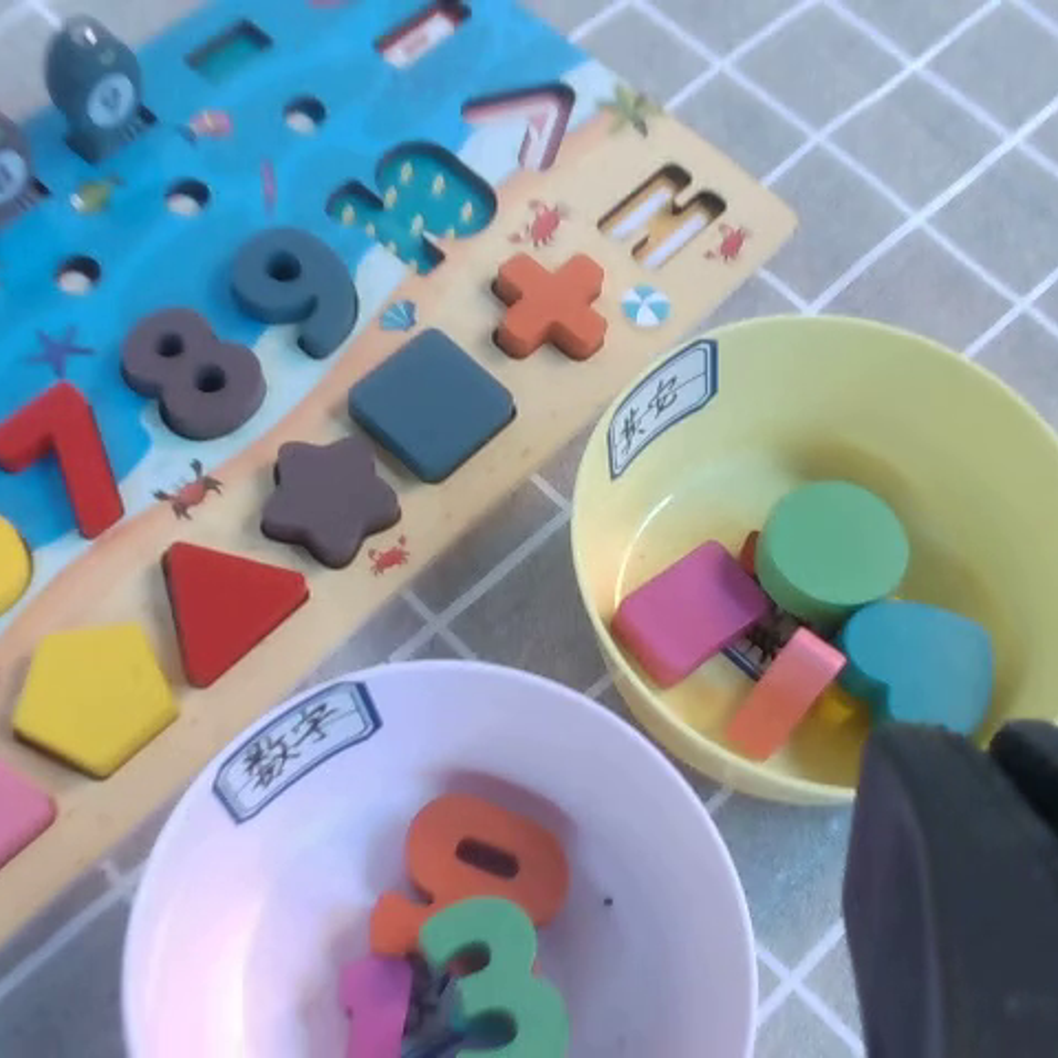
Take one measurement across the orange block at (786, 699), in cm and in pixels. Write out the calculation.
Real size ≈ 1.3 cm
Opposite edges: (758, 679), (806, 714)
Apparent size = √((806 - 758)² + (714 - 679)²) = 59 px
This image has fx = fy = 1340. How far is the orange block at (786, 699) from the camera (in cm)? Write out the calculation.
Distance from the camera = focal length · real size / apparent size = 1340 · 1.3 / 59 = 29.5 cm
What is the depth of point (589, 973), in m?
0.29
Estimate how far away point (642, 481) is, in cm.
34.2
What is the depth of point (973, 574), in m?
0.34
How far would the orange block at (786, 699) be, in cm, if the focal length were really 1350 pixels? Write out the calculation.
Distance from the camera = focal length · real size / apparent size = 1350 · 1.3 / 59 = 29.7 cm
